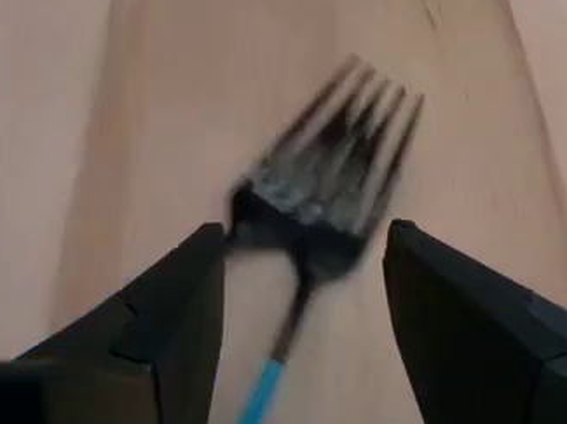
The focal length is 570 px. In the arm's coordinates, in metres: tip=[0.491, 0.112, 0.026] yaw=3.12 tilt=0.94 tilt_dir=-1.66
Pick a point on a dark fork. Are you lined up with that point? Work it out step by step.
Dark fork: at (309, 198)
Where the gripper would land if lowered vertically: (290, 298)
Error right in the picture ≈ 0.005 m
Error up in the picture ≈ 0.026 m
Picture right, in the arm's axes = (cos(yaw), sin(yaw)) = (cos(3.12), sin(3.12)) = (-1.000, 0.022)
Picture up, in the arm's axes = (-sin(yaw), cos(yaw)) = (-0.022, -1.000)
Move = error right × picture right + error up × picture up = 0.005 × (-1.000, 0.022) + 0.026 × (-0.022, -1.000) = (-0.006, -0.026) m
Goal = tip + move = (0.491, 0.112) + (-0.006, -0.026) = (0.485, 0.086) m
Length of the move = √((-0.006)² + (-0.026)²) = 0.027 m
Lined up (within 0.02 m)? 0.027 ≥ 0.02, so no
